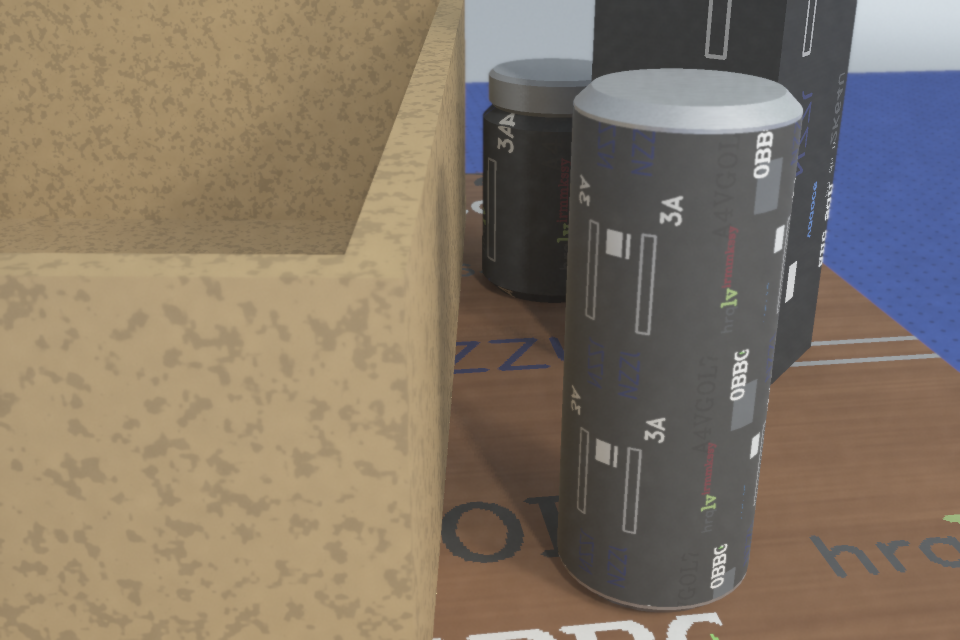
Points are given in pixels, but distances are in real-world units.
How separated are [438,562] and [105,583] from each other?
0.392 feet

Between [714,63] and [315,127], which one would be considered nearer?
[714,63]

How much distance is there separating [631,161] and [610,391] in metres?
0.057

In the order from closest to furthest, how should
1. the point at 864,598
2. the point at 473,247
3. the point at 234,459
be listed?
the point at 234,459, the point at 864,598, the point at 473,247

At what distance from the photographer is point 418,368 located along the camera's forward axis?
0.706 feet

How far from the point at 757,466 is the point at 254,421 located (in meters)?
0.145

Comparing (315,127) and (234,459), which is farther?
(315,127)

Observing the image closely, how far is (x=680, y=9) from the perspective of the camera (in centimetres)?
35.0

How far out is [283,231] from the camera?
564mm

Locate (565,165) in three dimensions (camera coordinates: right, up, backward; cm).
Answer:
(3.6, 6.5, -45.2)

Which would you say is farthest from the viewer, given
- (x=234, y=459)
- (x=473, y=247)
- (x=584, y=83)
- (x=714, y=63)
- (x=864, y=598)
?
(x=473, y=247)

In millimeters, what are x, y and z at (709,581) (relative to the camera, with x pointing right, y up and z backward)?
(59, -68, -279)

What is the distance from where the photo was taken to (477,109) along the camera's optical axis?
436.7cm

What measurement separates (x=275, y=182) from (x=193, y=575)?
0.395 meters

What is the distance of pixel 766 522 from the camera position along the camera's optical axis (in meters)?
0.324

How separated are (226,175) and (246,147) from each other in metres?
0.019

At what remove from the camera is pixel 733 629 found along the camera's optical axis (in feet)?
0.916

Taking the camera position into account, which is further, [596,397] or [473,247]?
[473,247]

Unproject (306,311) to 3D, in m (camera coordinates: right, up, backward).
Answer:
(-0.029, 0.001, -0.180)

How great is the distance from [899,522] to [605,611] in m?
0.102

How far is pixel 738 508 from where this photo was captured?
0.904ft

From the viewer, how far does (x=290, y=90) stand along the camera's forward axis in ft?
1.818

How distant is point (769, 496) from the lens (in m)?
0.337
